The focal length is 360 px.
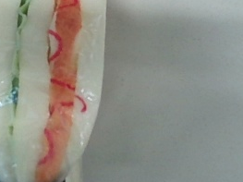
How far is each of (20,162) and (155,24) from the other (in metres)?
0.13

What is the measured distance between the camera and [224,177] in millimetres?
268

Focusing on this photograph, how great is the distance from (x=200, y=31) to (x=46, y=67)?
0.401 ft

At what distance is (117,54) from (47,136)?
10.7cm

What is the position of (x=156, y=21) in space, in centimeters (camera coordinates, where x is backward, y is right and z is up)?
(-21.6, 2.0, 4.1)

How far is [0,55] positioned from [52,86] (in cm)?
2.4

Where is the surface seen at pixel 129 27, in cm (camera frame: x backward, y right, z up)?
(-21.5, 0.5, 3.8)

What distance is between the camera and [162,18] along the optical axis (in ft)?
0.71

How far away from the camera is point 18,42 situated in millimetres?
132

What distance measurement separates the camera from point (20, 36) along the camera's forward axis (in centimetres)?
13.3

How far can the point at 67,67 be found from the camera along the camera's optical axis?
0.13m

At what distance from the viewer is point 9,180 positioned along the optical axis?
0.12 metres

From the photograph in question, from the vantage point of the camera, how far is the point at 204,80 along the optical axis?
0.24 metres

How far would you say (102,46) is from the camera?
138 mm

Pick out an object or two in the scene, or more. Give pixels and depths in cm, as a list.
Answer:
- wrapped sandwich [46, 84]: 12.8 cm
- tray [226, 15]: 22.1 cm

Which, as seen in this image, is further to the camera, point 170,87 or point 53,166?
point 170,87

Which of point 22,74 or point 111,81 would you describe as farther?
point 111,81

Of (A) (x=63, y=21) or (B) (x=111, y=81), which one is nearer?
(A) (x=63, y=21)
